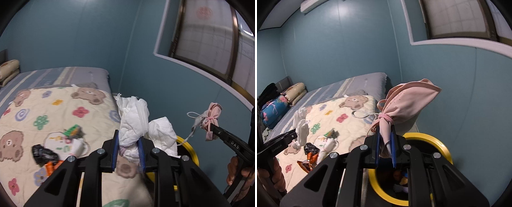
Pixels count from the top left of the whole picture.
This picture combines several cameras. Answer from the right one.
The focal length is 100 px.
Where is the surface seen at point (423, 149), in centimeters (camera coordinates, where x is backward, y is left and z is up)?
(-33.6, -15.1, -18.1)

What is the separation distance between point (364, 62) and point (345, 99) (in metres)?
1.030

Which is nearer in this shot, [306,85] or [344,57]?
[344,57]

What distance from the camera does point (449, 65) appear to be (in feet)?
0.986

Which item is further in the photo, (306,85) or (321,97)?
(306,85)

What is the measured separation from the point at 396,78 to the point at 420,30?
1080 millimetres

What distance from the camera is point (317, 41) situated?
4.027 feet

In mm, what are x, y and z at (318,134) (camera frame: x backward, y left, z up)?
(-480, 409, -193)

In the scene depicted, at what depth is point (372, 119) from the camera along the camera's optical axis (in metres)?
0.537

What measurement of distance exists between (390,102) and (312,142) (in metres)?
0.578

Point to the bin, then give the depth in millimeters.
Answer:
[416, 137], 340 millimeters

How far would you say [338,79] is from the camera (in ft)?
5.483

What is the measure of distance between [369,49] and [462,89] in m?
1.520

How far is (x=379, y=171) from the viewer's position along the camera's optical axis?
0.291 m

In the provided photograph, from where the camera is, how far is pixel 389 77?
168.2 cm

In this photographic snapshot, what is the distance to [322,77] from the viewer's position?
161.9 centimetres

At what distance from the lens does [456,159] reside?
11.43 inches

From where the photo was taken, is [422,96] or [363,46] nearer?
[422,96]
